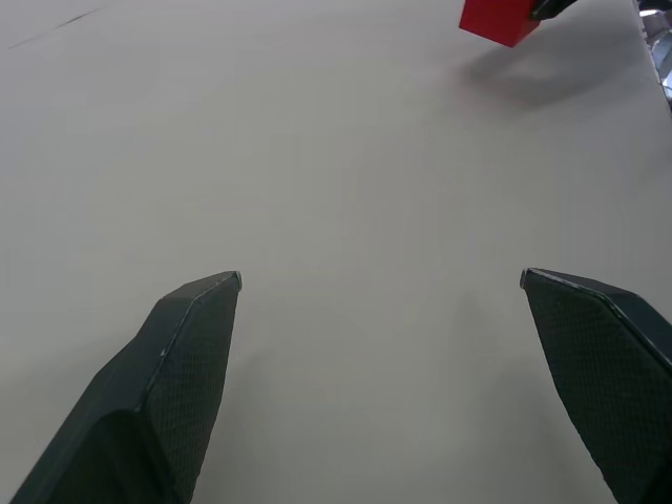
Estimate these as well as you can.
Prompt: Please tell me the depth of the surface at <207, 379> as seen from the camera. (Unit: inches) Reply in plain English.
Response: Relative to the camera, the surface at <207, 379> sits at a depth of 3.0 inches.

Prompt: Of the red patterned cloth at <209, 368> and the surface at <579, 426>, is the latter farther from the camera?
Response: This photo doesn't show any red patterned cloth.

Prompt: camera distance: the red cube at <502, 18> less than the surface at <610, 366>?
Response: no

